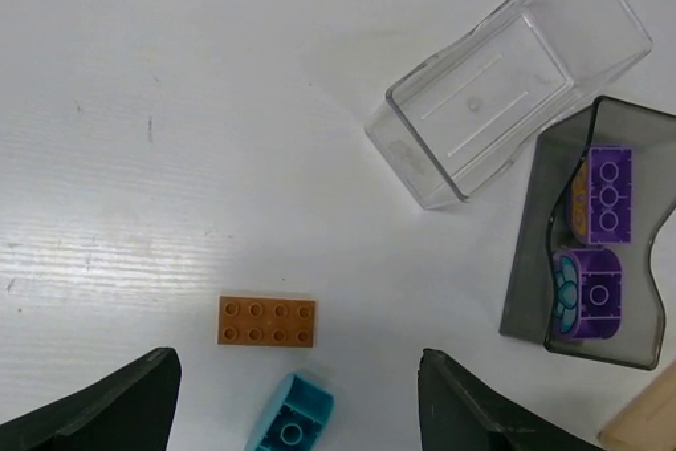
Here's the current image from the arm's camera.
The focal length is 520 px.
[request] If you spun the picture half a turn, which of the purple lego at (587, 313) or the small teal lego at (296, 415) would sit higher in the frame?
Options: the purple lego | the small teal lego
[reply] the small teal lego
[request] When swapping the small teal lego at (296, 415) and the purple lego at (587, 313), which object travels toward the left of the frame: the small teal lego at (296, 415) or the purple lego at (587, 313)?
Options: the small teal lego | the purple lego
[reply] the purple lego
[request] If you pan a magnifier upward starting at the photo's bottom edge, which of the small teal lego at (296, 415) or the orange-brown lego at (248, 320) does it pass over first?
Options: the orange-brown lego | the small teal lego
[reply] the small teal lego
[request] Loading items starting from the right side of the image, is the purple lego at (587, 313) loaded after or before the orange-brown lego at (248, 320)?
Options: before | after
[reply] before
